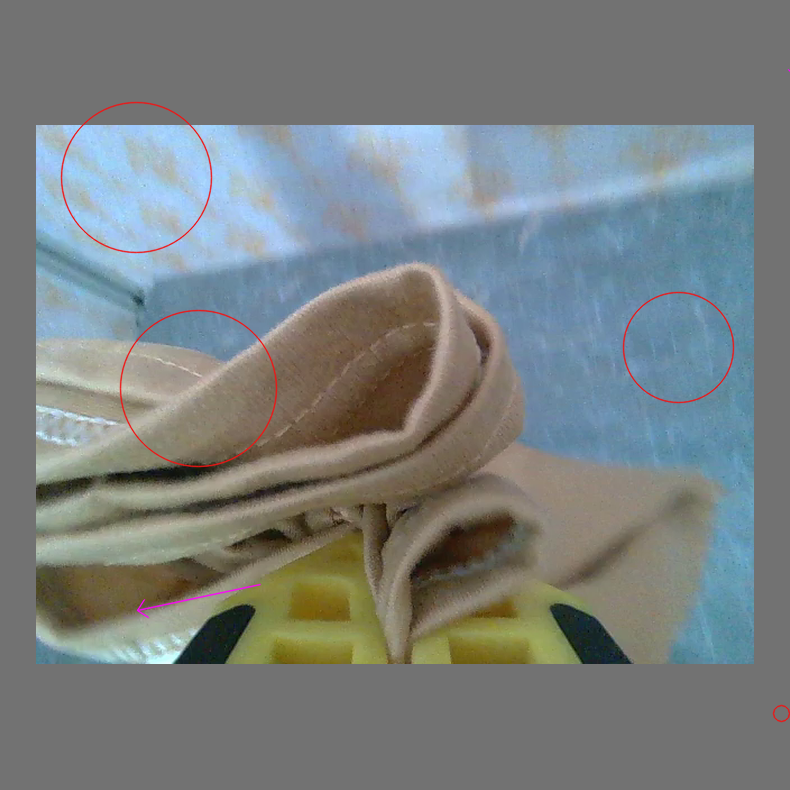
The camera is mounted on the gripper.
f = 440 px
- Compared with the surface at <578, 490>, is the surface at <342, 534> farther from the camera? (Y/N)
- N
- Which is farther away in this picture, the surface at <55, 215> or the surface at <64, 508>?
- My answer is the surface at <55, 215>.
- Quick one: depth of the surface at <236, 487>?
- Close to 6.6 cm.
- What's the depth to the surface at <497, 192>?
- Maybe 39.1 cm.
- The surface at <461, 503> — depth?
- Its depth is about 6.3 cm.
